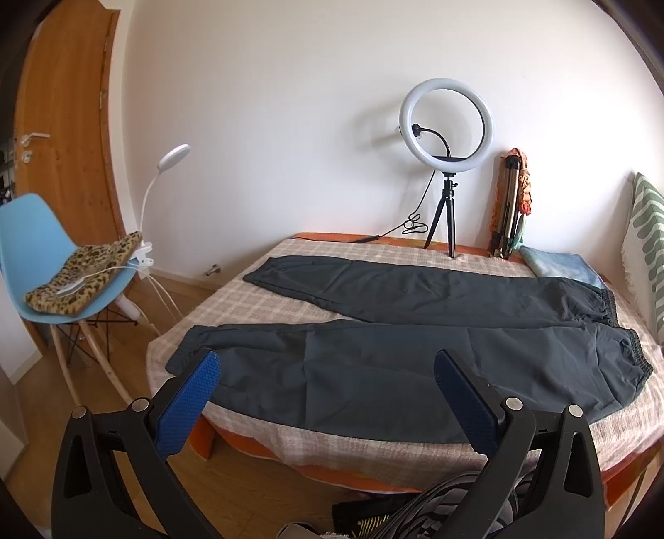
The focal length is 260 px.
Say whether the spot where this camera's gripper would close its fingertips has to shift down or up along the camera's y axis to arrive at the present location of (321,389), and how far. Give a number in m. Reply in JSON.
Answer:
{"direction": "down", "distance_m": 0.105}

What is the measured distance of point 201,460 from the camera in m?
0.480

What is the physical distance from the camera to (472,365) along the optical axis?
0.297m

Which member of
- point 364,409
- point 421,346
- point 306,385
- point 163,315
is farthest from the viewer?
point 163,315

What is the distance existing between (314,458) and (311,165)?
77.8cm

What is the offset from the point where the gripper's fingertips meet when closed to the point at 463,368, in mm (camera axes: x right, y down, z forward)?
(52, 1, -49)

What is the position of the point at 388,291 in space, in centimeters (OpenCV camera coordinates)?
(11.8, 3.2, 48.6)

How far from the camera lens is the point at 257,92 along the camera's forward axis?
0.693 m

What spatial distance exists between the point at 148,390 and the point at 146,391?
0.012 meters

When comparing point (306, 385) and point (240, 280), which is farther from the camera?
point (240, 280)

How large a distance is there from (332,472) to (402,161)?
30.55 inches

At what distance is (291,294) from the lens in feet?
1.633

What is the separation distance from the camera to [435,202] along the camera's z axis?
68.6 centimetres

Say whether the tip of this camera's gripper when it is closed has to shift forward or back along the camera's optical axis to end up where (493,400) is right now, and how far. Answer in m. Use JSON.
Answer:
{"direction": "back", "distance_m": 0.068}

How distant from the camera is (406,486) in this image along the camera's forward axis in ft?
0.778

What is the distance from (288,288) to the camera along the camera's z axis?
51.1cm

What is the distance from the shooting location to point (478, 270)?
55.3cm

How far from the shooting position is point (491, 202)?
24.20 inches

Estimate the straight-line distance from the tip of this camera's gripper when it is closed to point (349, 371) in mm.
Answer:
197

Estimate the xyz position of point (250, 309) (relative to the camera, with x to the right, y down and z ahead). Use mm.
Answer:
(-150, 66, 475)

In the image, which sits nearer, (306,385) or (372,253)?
(306,385)

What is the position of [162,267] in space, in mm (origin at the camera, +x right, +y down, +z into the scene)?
(-1042, -50, 1373)

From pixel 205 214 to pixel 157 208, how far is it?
1.367ft

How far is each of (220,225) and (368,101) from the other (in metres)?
0.777

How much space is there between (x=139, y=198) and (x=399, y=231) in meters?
1.467

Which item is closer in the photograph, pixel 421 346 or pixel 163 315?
pixel 421 346

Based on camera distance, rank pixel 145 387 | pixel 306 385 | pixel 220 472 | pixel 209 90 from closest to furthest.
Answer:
pixel 306 385 → pixel 220 472 → pixel 145 387 → pixel 209 90
